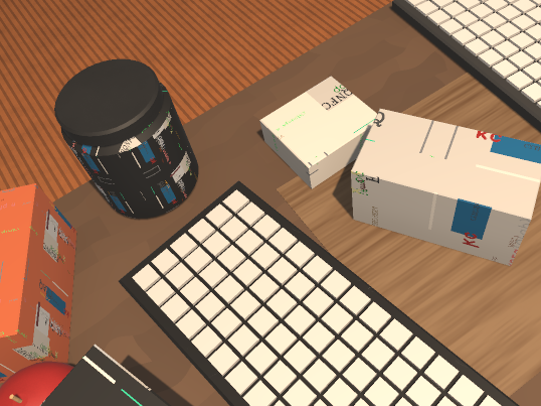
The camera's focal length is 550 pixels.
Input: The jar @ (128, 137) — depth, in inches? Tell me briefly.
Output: Looks like 16.1 inches.
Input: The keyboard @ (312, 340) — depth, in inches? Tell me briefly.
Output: Looks like 15.2 inches.
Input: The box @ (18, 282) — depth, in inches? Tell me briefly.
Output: Looks like 15.1 inches.
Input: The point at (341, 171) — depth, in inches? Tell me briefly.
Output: Looks like 19.1 inches.
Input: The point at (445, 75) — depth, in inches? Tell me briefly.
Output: Looks like 21.0 inches.
